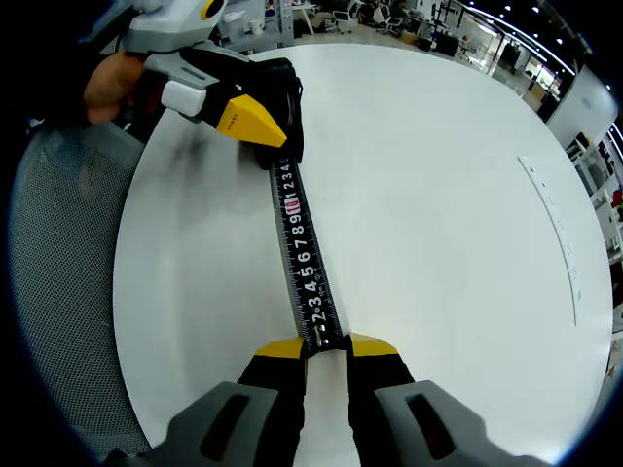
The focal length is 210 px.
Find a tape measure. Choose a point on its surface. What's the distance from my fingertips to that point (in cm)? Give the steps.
Where the fingertips would meet: pixel (324, 333), depth ≈ 12.5 cm
Tape measure: pixel (316, 320), depth ≈ 11.7 cm
Ahead = object depth − fingertip depth = 11.7 − 12.5 = -0.8 cm
Right of the fingertips ≈ -0.5 cm
Down from the fingertips ≈ -1.3 cm
Straight-line distance = √(ahead² + right² + down²) = √((-0.8)² + (-0.5)² + (-1.3)²) = 1.6 cm
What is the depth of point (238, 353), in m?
0.123
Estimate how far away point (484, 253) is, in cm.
14.6
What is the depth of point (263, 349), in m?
0.085
